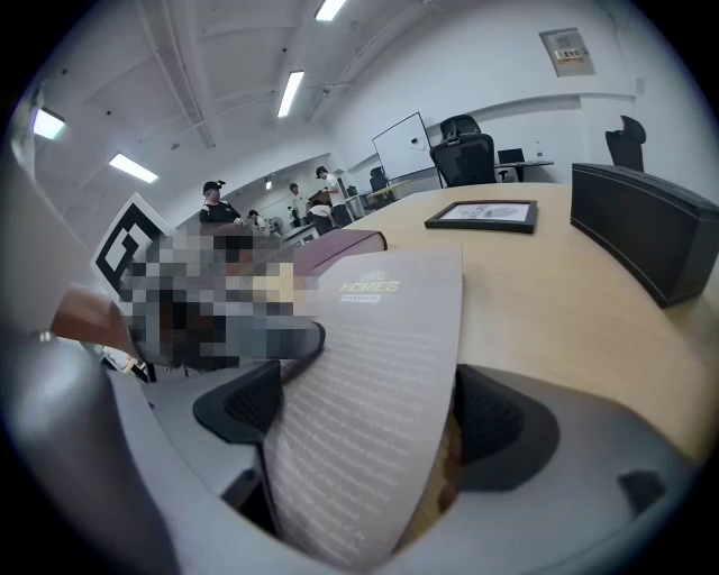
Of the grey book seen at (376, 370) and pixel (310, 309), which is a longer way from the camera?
pixel (310, 309)

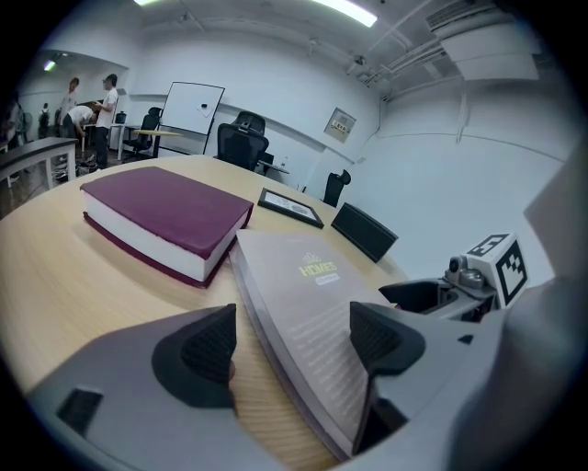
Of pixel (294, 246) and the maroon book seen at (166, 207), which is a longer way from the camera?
pixel (294, 246)

